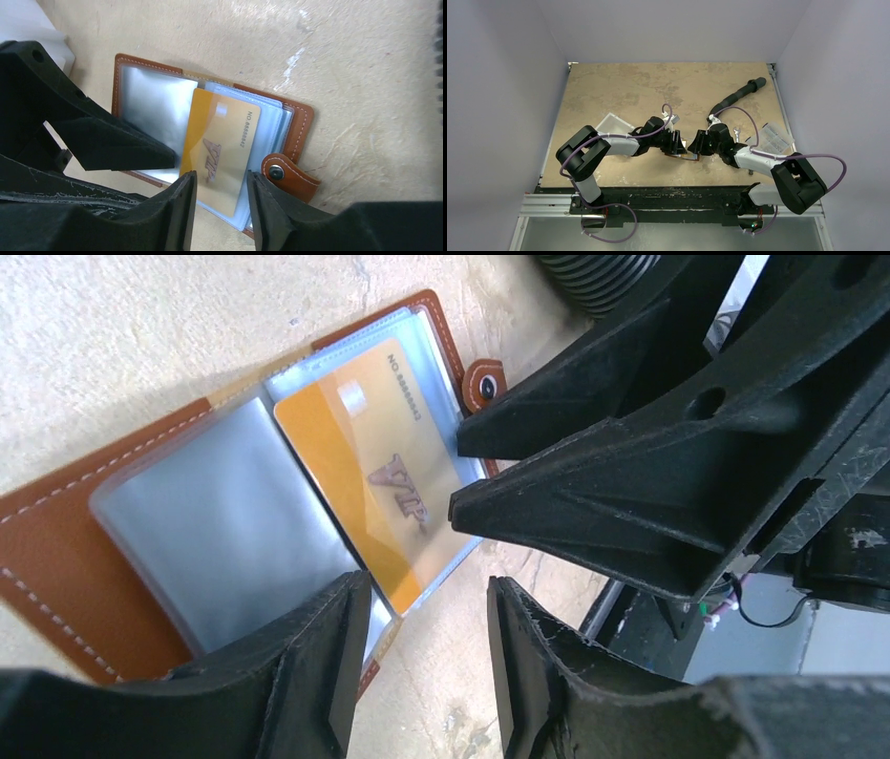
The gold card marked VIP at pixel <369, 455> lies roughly 50mm from the fingertips.
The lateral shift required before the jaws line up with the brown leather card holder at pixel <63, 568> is 87mm to the left.
